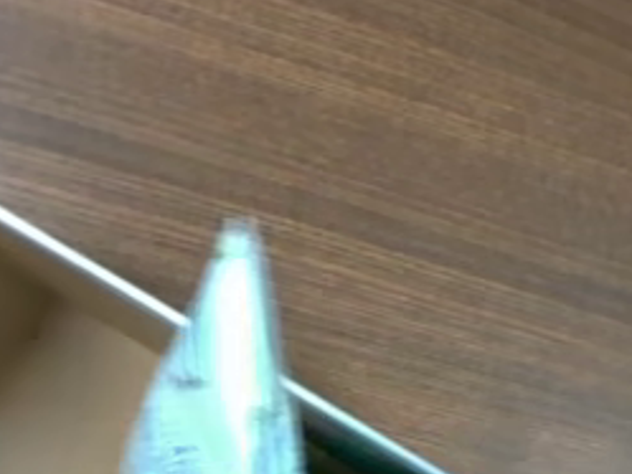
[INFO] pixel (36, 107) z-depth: 318 millimeters.
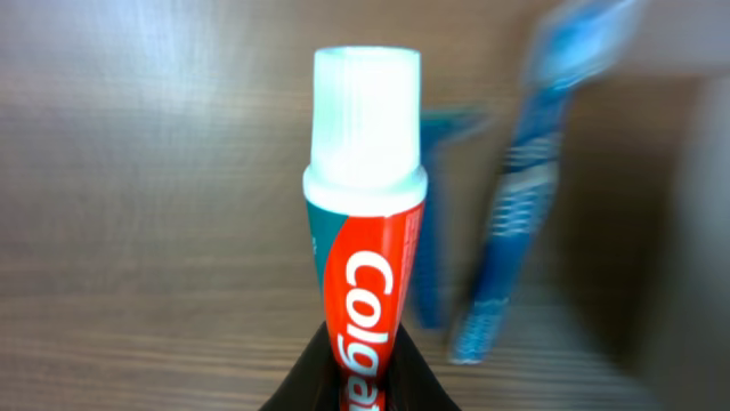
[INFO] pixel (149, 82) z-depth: 166 millimeters.
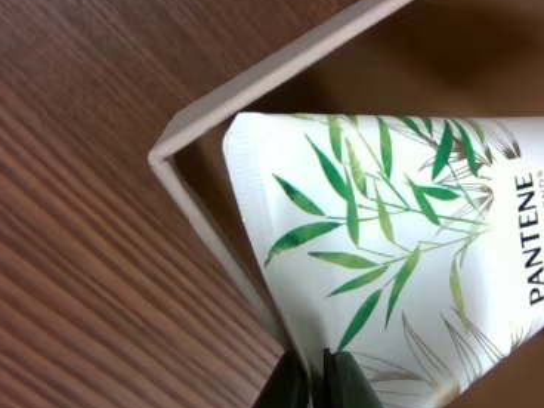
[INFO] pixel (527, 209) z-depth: 119 millimeters.
